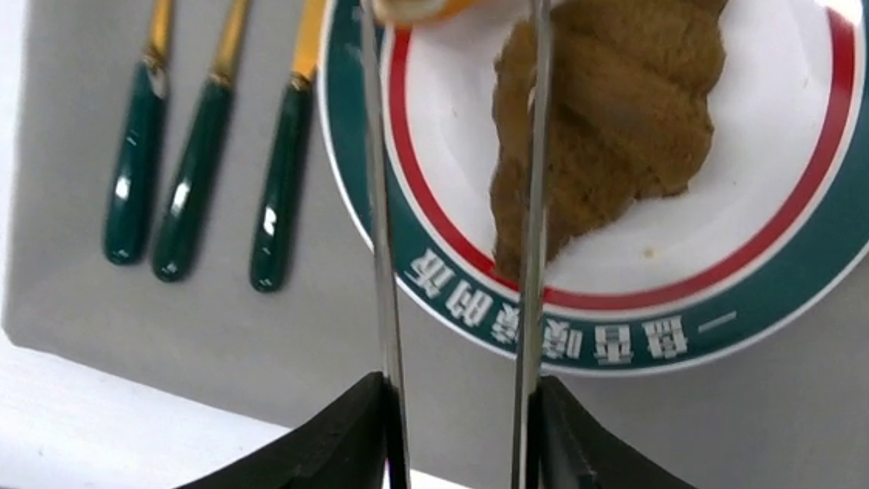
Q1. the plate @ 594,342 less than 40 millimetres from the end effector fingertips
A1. no

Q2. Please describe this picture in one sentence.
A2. Two long, thin gripper fingers reach over a plate with a flat brown piece of what looks like food on it, with three green-handled pieces of cutlery beside it on a grey mat.

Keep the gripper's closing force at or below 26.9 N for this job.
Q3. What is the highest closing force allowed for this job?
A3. The closing force must not go above 26.9 N.

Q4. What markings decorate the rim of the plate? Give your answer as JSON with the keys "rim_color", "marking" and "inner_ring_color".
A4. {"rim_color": "dark green", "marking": "white Chinese-style characters", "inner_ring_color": "red"}

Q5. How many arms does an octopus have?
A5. An octopus has eight arms.

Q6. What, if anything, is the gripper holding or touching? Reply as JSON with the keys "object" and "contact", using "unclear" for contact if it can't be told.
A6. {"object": "rounded orange and pale item, partly out of view at the top", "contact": "unclear"}

